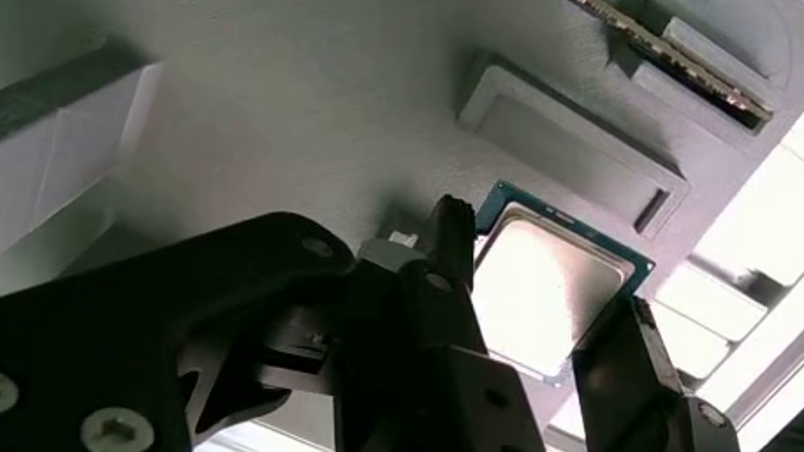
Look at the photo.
Question: I need the length of the grey holder block at (512, 111). A rough figure will do.
Answer: 2 inches

Question: How far into the scene is the grey holder block at (512, 111), counting from the camera? A rough figure will do.
Answer: 6 inches

